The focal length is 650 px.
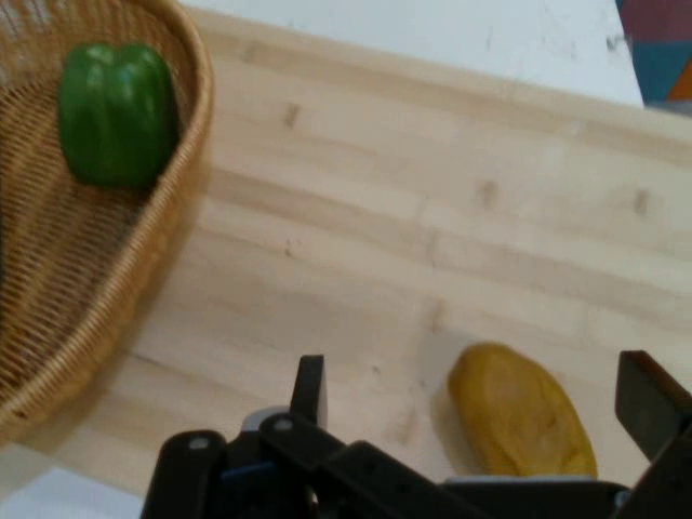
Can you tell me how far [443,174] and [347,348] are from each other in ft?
0.464

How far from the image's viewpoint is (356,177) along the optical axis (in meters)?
0.453

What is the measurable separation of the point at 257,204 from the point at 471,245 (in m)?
0.147

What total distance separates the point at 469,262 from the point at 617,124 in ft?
0.503

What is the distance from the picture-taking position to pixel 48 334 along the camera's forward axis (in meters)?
0.403

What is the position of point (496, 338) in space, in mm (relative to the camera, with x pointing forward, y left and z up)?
(397, -91, -49)

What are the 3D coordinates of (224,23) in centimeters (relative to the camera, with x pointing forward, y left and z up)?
(52.4, 9.7, 18.8)

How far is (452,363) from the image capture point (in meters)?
0.391

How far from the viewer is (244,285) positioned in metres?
0.420

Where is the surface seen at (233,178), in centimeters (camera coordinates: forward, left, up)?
(45.7, 7.9, 5.6)

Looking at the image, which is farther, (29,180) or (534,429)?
(29,180)

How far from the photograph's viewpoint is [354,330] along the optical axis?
40.3 centimetres

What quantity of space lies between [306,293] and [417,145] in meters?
0.136

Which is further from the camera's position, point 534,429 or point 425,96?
point 425,96

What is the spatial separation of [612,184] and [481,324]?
13.7 centimetres

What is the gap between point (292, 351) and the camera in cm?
39.9

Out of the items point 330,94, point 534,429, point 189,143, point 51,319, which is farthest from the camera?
point 330,94

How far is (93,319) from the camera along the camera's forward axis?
1.089 ft

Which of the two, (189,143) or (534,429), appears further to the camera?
(189,143)

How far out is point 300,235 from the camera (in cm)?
43.5

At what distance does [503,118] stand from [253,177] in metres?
0.183

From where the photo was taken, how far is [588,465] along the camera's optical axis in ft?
1.015

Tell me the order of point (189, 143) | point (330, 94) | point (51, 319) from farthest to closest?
point (330, 94) → point (51, 319) → point (189, 143)
